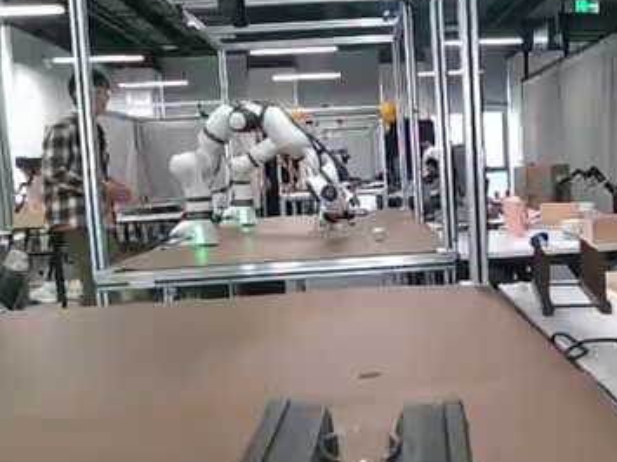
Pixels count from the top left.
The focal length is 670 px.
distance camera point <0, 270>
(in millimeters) 5666 millimeters
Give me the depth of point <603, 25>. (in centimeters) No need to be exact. 606 centimeters
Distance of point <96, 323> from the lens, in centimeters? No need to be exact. 148 centimeters
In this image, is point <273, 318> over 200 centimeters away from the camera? no
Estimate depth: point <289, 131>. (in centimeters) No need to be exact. 269 centimeters
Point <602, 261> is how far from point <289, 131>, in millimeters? 1605 millimeters
